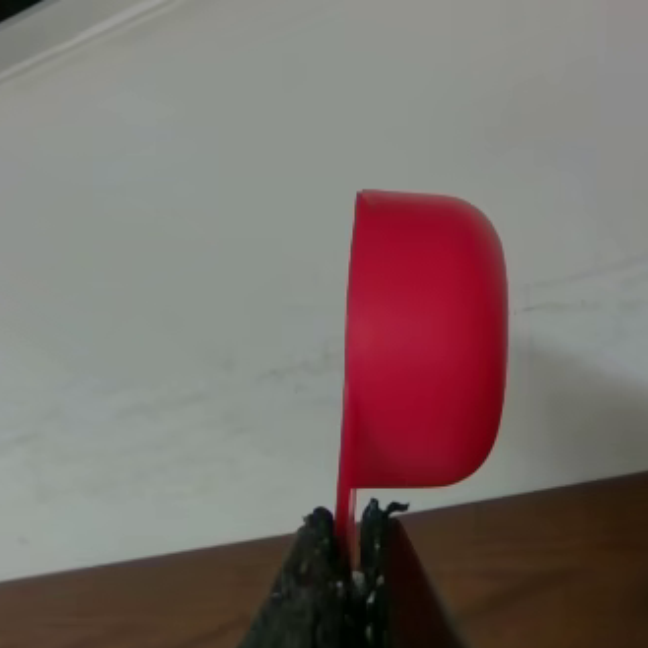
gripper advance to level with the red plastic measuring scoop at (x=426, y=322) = 1.5 centimetres
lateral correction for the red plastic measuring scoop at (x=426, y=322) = right
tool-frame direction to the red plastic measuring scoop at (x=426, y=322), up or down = up
